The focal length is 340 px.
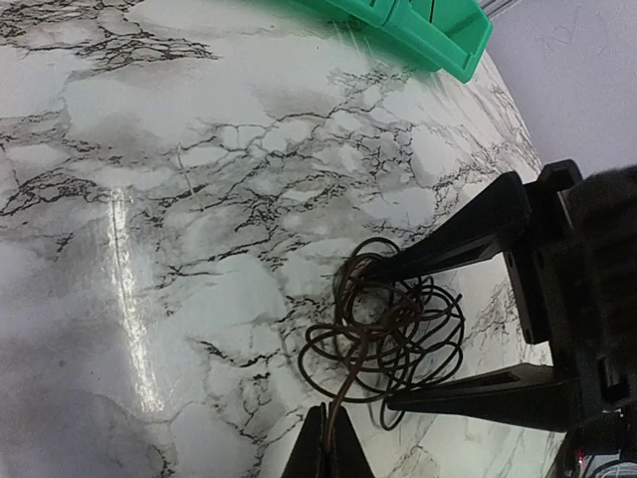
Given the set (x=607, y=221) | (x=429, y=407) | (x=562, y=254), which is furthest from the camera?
(x=429, y=407)

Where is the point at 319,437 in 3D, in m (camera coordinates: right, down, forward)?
(-0.001, 0.047, 0.074)

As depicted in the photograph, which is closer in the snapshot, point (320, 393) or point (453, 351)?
point (320, 393)

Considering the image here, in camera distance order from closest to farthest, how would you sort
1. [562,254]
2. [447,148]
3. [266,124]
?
[562,254] < [266,124] < [447,148]

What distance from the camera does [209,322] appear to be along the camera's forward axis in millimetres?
112

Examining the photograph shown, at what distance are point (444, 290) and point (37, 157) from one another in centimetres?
21.3

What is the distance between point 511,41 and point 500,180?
25.51 inches

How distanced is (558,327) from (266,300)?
111mm

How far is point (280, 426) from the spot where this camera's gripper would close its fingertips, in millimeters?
33

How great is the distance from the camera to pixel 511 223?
0.365ft

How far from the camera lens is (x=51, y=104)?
9.2 cm

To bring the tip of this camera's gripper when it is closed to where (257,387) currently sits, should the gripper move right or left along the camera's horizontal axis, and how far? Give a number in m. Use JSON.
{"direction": "left", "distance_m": 0.026}

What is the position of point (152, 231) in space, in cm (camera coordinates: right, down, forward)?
(-6.1, -0.5, 10.8)

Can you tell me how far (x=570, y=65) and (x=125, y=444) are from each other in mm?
752

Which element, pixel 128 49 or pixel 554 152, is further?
pixel 554 152

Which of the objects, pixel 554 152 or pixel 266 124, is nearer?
pixel 266 124

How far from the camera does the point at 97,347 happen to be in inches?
3.40

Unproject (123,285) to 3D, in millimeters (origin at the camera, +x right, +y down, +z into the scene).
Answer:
(-67, 13, 97)

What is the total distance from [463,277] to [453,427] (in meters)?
0.099

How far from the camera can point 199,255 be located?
11.7 centimetres

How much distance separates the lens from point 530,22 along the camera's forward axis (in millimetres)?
483

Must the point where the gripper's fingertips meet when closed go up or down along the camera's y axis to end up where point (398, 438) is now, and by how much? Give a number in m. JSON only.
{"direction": "down", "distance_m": 0.043}

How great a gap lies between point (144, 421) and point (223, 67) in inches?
6.15

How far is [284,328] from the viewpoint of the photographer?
0.129 metres

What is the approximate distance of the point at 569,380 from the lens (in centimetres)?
9.0

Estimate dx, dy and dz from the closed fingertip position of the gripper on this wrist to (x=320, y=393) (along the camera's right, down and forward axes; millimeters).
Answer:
(-3, 8, 37)

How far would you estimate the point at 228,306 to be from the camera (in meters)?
0.118
